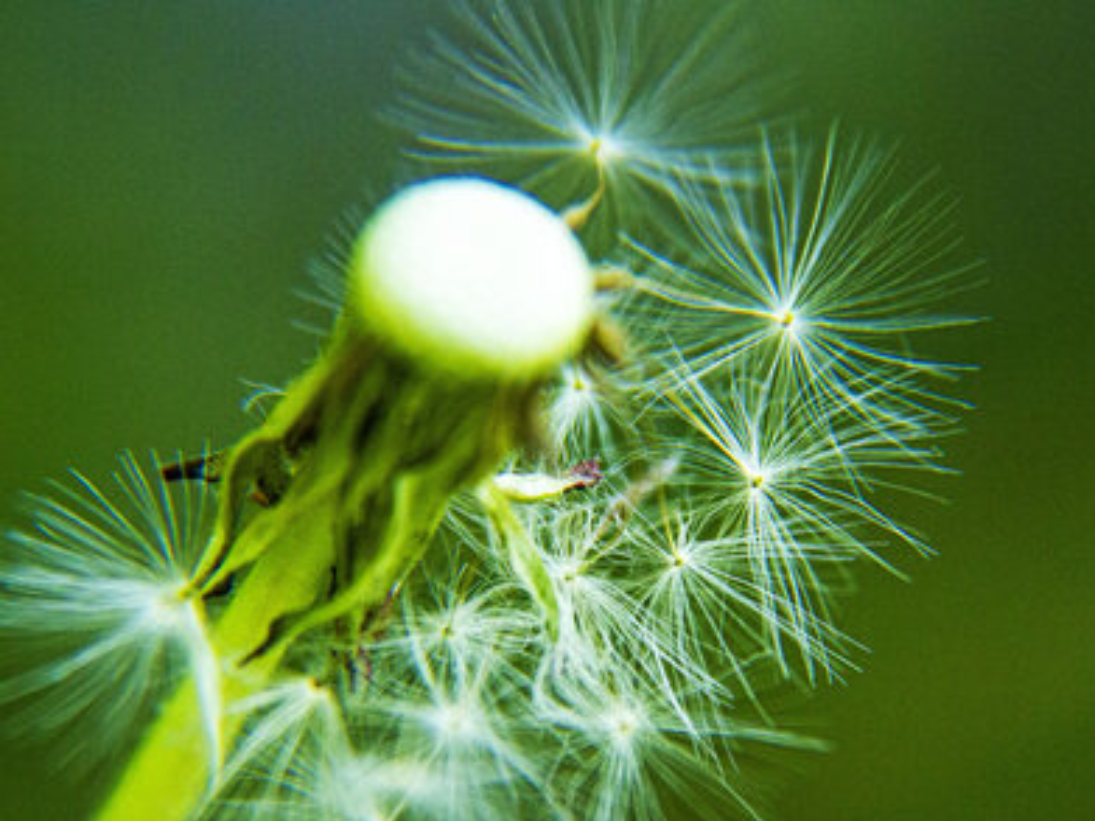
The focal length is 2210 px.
The dandelion seed @ (816, 284) has a depth from the camera of 9.1 centimeters.
The width across the dandelion seed @ (816, 284) works out to 1.0 centimeters.
The estimated distance from the dandelion seed @ (816, 284) to the white rounded bud @ (471, 281) is 2.8 centimeters.
